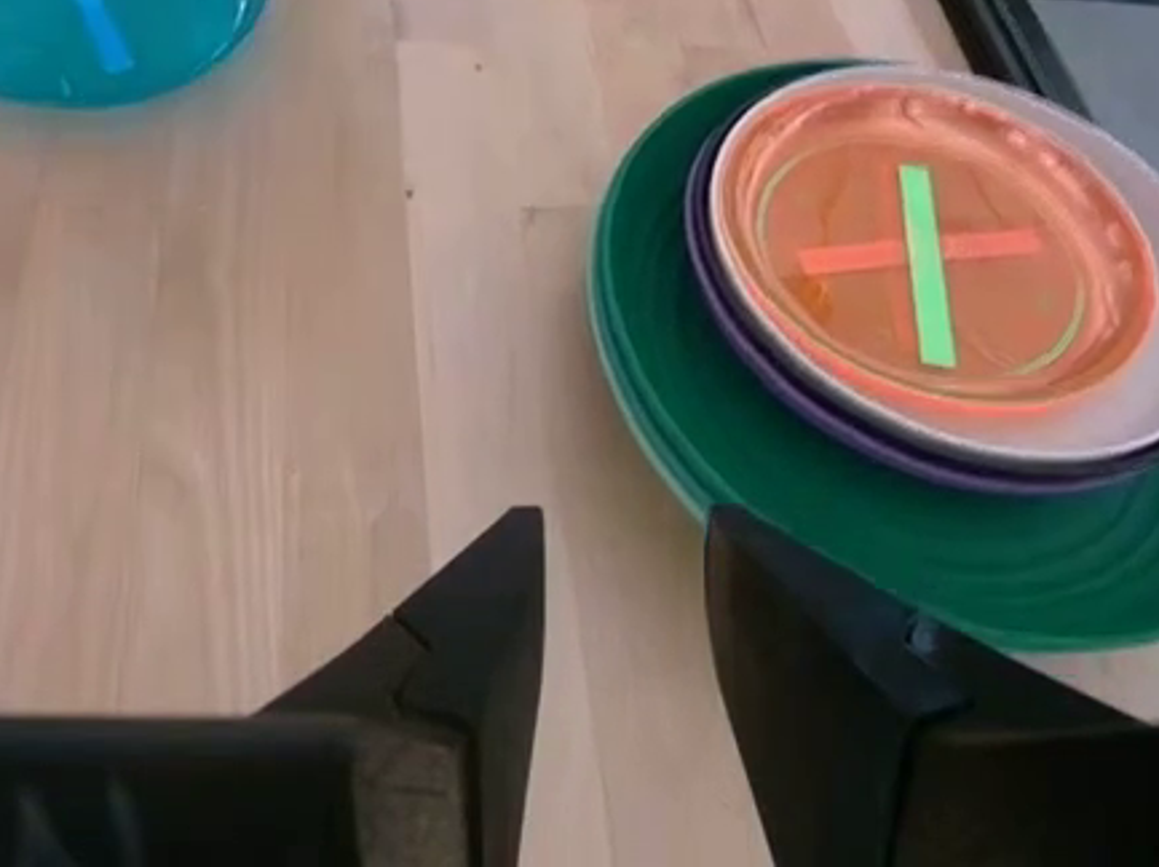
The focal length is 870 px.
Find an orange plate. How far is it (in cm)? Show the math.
Location: (1047, 252)
Edges: (717, 225), (1151, 272)
Size in pixels = √((1151 − 717)² + (272 − 225)²) = 437 px
Actual size ≈ 15.7 cm
Distance = focal length × actual size ÷ size in pixels = 870 × 15.7 ÷ 437 = 31.3 cm
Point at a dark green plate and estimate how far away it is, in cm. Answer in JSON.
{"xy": [1112, 568], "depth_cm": 26.8}
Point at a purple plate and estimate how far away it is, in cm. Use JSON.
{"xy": [1047, 480], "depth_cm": 26.3}
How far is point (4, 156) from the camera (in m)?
0.34
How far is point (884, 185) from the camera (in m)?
0.34
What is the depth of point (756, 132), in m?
0.33
